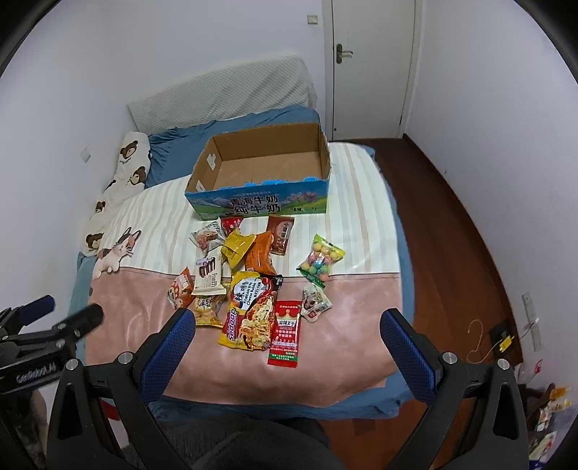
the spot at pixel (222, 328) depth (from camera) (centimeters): 44
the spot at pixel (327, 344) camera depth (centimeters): 41
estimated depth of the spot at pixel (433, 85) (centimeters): 126
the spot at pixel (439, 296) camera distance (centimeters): 121
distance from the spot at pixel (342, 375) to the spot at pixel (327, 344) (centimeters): 8
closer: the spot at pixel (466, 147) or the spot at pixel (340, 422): spot at pixel (340, 422)
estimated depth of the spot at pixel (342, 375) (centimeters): 38
